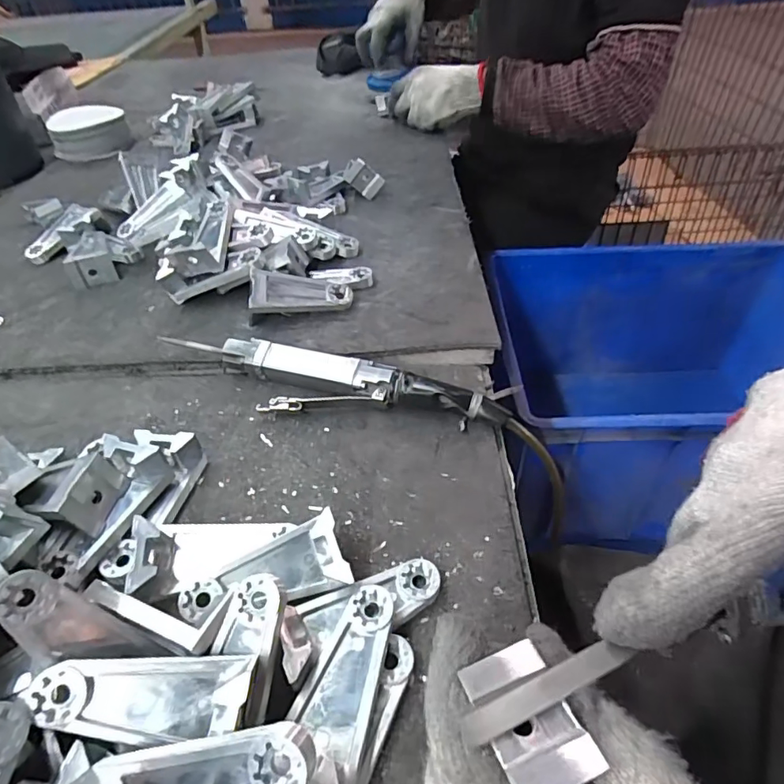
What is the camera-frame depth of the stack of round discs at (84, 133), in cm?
82.6
